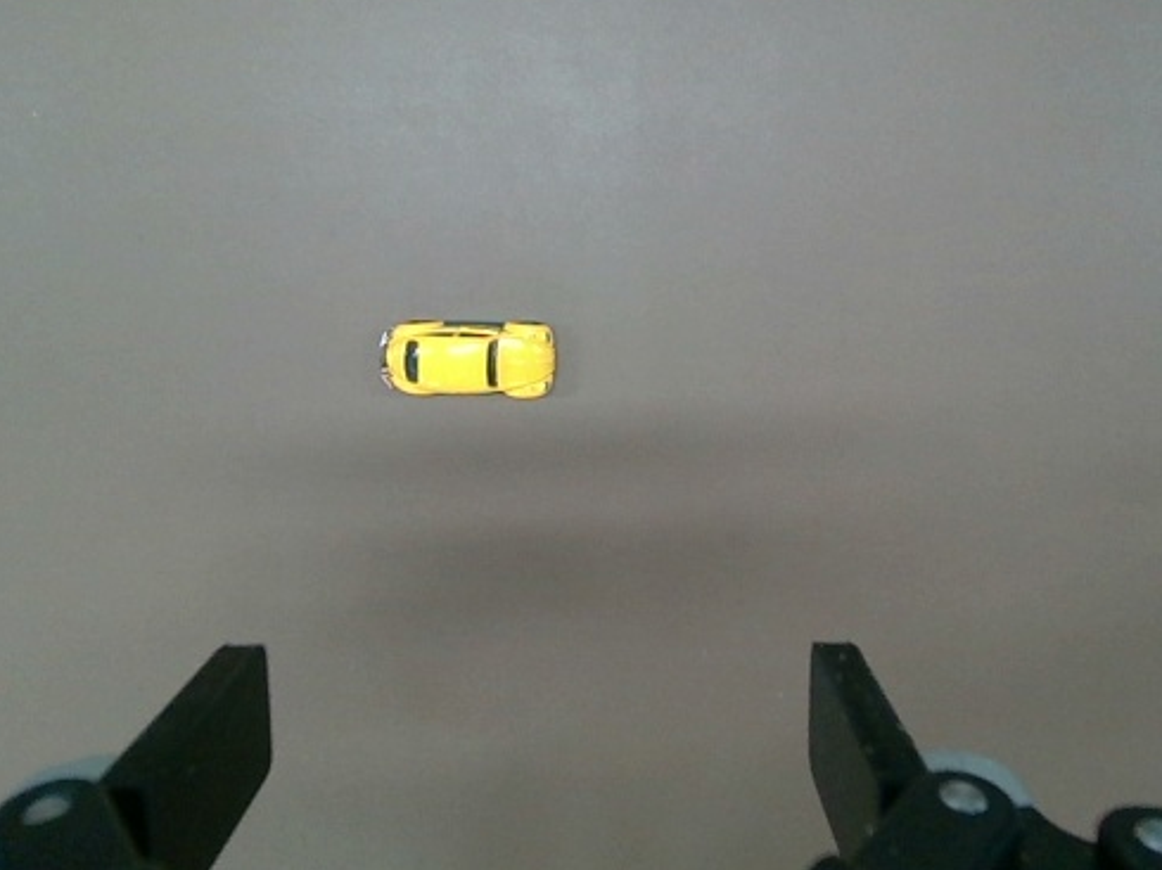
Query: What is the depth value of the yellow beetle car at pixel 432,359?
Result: About 568 mm.
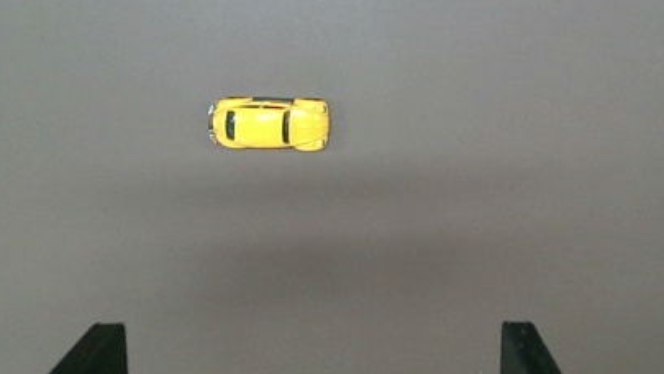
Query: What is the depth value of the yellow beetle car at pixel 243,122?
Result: About 567 mm.
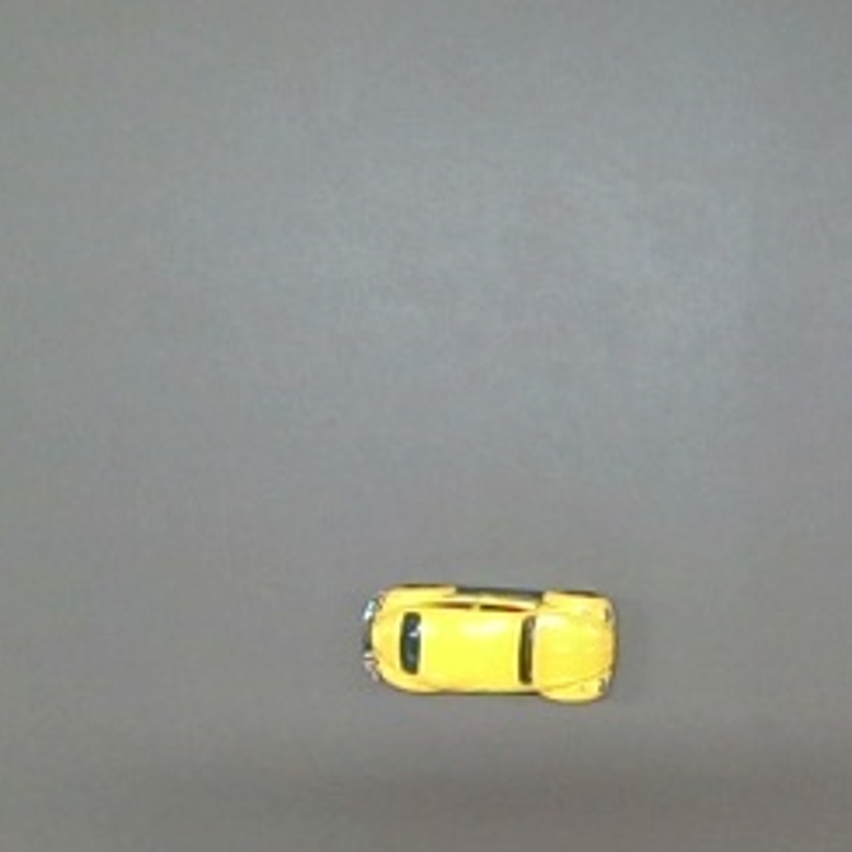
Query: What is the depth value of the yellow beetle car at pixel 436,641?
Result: About 576 mm.
